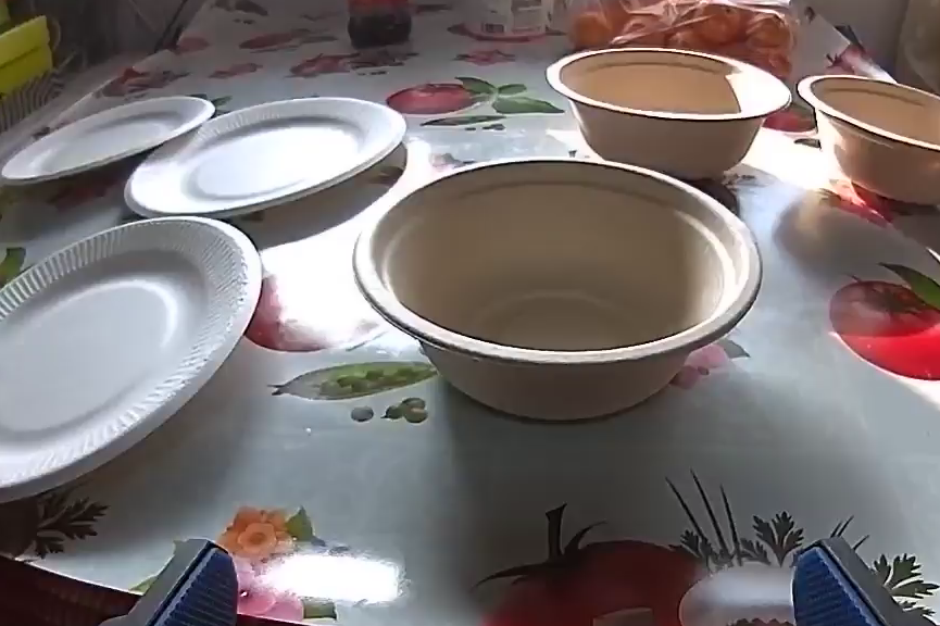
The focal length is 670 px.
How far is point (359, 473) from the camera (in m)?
0.199
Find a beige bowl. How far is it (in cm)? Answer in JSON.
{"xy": [555, 288], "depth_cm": 26.8}
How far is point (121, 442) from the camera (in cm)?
18.1
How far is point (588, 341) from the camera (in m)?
0.246
